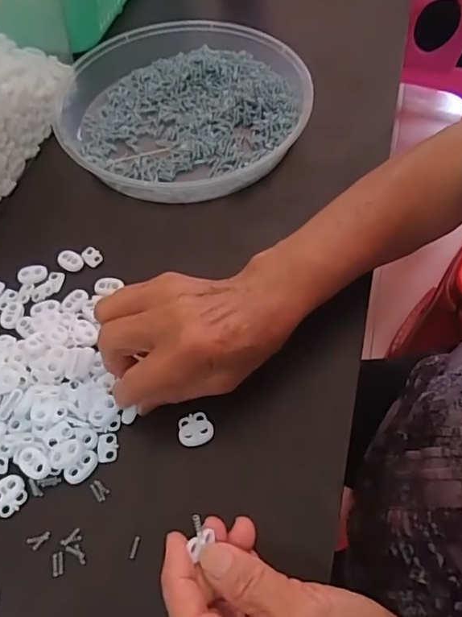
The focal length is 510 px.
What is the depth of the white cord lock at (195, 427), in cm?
33.0
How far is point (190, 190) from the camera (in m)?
0.459
